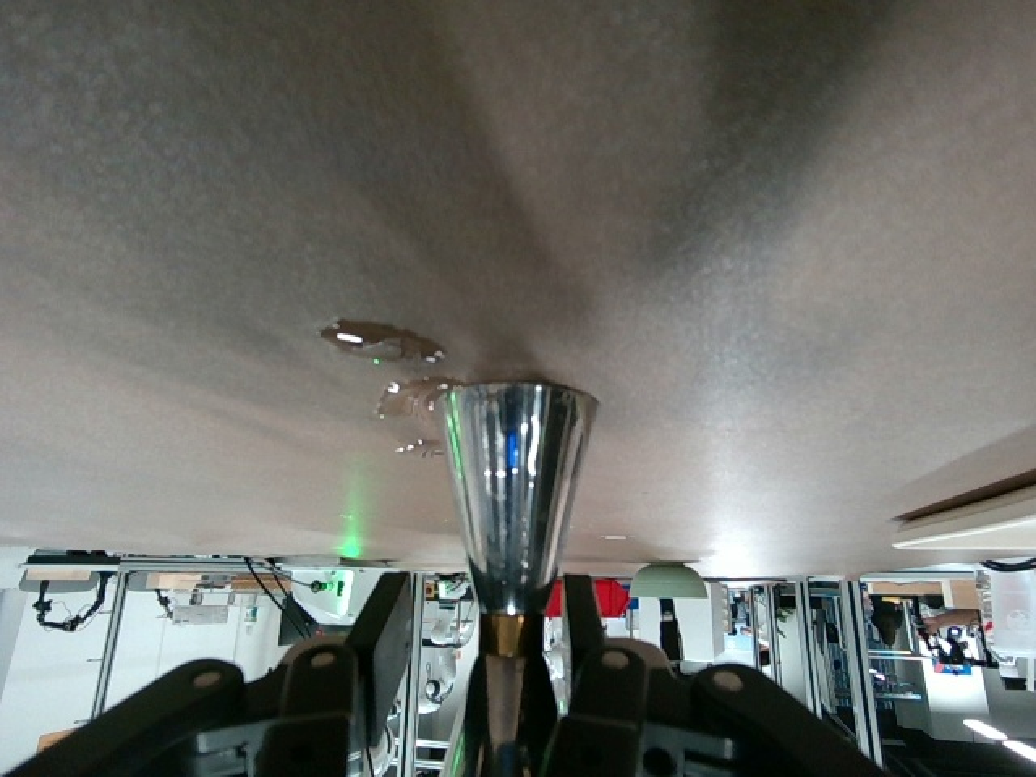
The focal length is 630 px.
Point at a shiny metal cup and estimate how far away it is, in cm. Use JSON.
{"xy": [515, 436], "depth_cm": 13.7}
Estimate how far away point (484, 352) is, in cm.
11.9
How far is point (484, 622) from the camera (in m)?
0.14
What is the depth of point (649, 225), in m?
0.08
